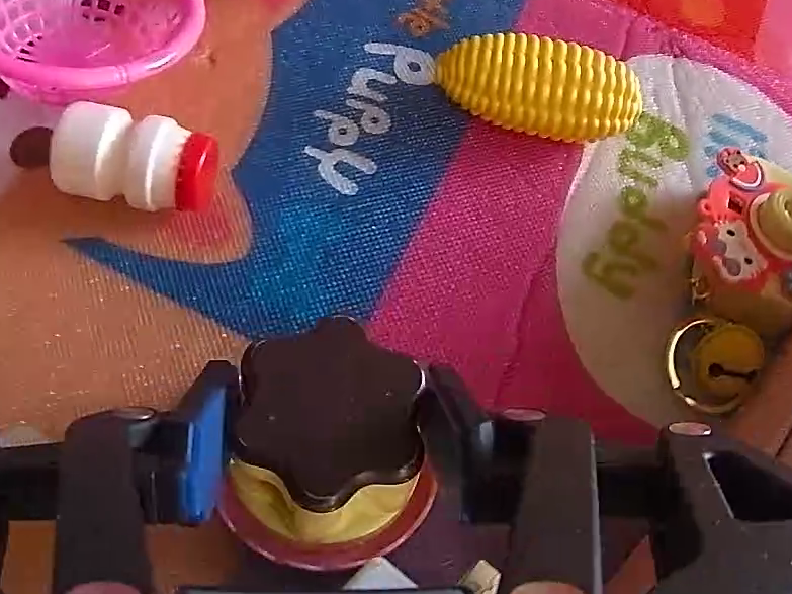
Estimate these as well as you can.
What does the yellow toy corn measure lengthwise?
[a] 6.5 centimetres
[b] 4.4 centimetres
[a] 6.5 centimetres
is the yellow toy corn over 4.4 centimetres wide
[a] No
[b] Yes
[a] No
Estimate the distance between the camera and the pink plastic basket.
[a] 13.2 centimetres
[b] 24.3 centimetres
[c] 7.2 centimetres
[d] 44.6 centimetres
[b] 24.3 centimetres
